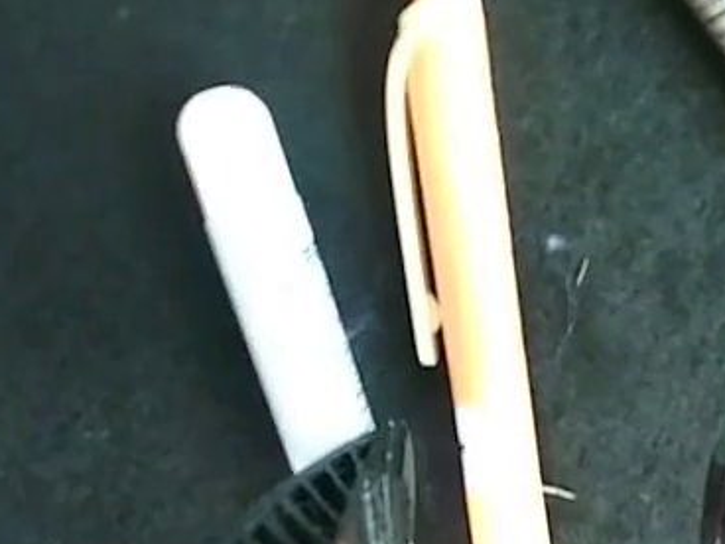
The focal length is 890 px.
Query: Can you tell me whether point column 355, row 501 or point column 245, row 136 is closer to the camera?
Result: point column 355, row 501
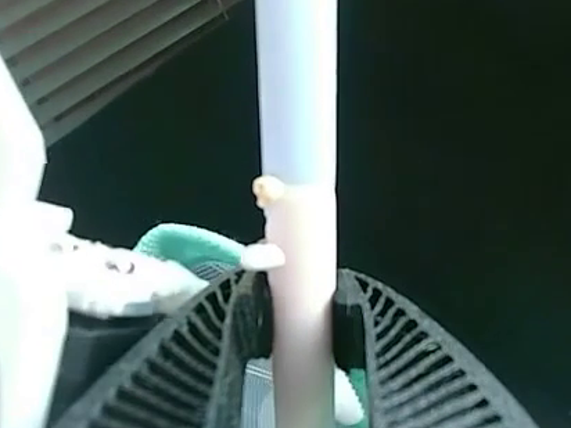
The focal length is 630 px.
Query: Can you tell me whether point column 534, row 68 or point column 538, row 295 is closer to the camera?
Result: point column 538, row 295
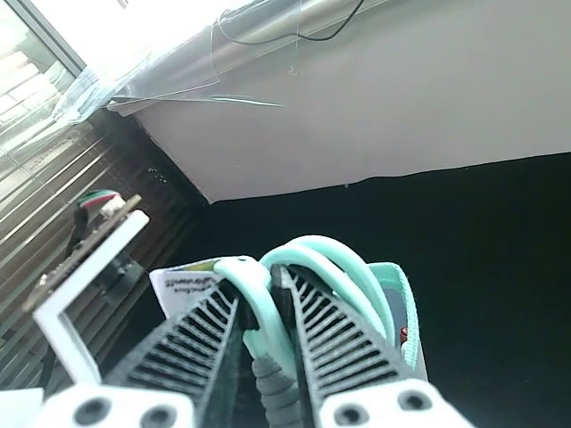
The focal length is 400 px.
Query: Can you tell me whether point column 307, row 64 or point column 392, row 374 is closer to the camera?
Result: point column 392, row 374
